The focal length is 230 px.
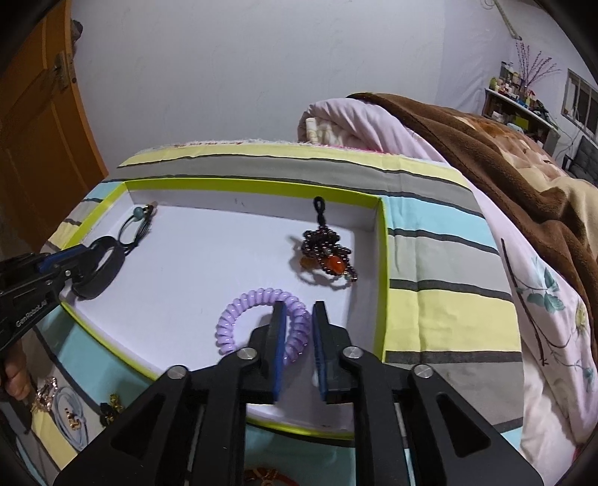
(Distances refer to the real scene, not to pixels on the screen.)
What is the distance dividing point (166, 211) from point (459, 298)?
27.0 centimetres

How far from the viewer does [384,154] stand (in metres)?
0.27

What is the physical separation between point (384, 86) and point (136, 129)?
141.3 cm

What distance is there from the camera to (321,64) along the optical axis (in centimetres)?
89.1

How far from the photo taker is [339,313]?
13.4 cm

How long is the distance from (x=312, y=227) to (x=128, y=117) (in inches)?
49.50

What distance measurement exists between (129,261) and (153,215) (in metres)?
0.06

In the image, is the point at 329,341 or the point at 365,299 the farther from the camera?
the point at 365,299

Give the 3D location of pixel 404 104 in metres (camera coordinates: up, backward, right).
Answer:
(0.354, -0.427, 0.257)

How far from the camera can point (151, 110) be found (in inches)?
32.28

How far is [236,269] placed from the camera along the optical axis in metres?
0.16

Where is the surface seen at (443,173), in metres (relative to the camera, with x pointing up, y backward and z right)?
(0.099, -0.237, 0.185)

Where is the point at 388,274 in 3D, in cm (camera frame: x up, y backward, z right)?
(-1.2, -11.2, 4.7)

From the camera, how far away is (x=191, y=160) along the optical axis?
0.28 metres

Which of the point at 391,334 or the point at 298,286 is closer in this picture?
the point at 391,334

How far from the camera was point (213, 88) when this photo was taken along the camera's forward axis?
2.810 feet

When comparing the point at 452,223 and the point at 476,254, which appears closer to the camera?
the point at 476,254

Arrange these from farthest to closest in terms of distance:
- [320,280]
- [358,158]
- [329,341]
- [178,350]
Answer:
[358,158] > [320,280] > [178,350] > [329,341]

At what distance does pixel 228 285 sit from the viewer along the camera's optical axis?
0.491 ft

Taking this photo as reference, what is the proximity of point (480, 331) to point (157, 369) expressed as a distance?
0.21 metres

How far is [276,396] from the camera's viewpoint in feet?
0.22

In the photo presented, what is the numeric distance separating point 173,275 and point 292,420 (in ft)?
0.42

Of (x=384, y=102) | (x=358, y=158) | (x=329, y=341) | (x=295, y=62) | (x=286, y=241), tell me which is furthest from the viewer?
(x=295, y=62)
